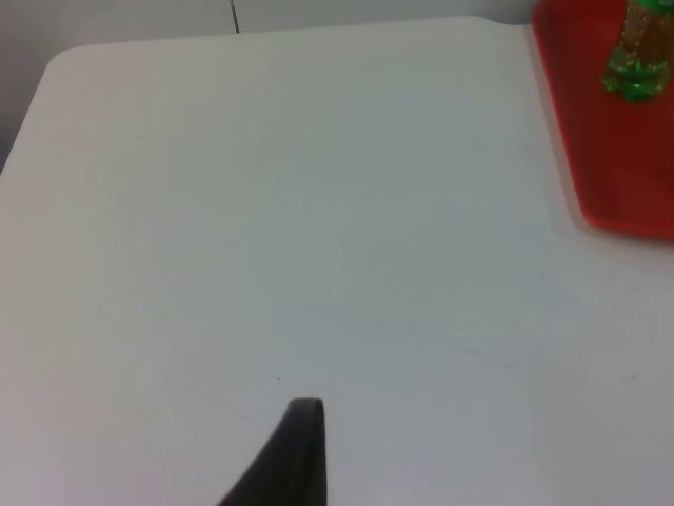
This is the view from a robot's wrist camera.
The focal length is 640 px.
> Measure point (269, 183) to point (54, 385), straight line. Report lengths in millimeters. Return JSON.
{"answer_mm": 240}
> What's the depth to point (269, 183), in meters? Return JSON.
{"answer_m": 0.577}
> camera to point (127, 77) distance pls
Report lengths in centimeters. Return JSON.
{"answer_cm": 69.4}
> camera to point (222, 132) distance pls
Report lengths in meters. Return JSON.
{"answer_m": 0.627}
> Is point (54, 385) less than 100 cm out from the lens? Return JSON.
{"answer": true}
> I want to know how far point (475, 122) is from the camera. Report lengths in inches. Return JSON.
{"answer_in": 24.3}
